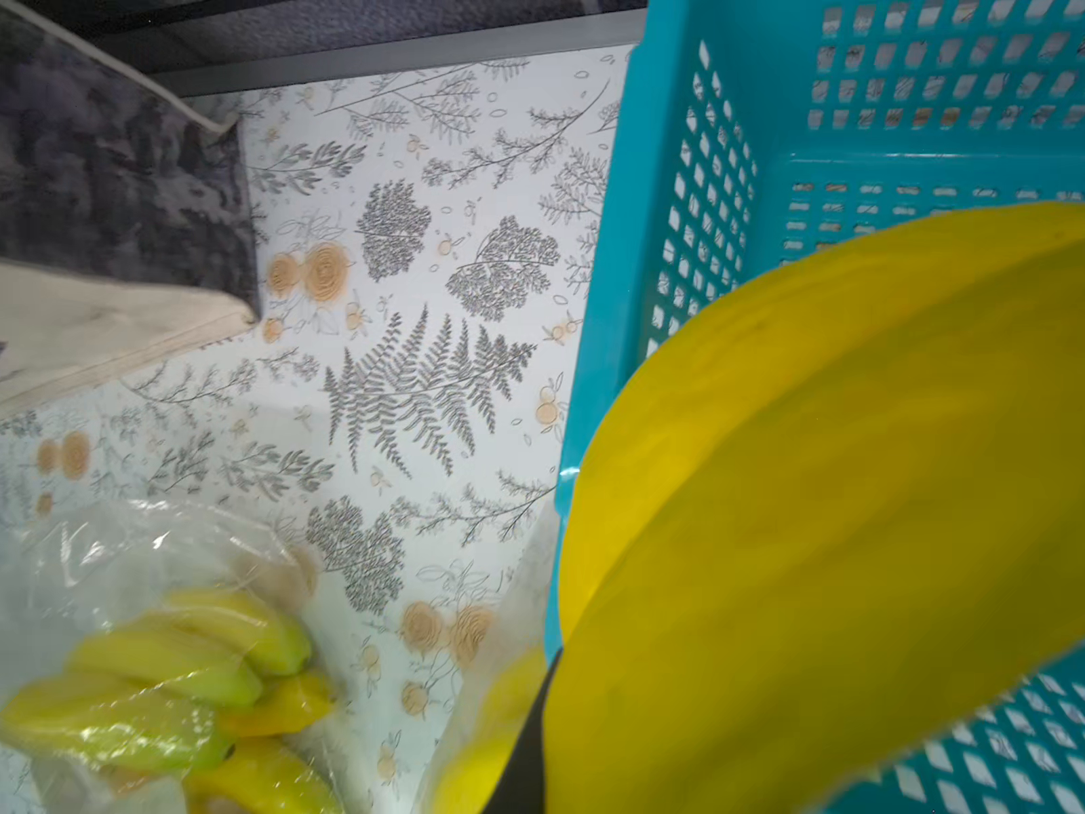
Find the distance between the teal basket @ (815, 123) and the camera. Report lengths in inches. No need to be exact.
Roughly 8 inches
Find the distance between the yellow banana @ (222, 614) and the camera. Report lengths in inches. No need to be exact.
Roughly 10 inches
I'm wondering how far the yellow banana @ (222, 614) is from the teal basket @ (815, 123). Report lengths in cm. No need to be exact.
Roughly 40 centimetres
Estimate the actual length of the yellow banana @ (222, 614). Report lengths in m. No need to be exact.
Roughly 0.08 metres
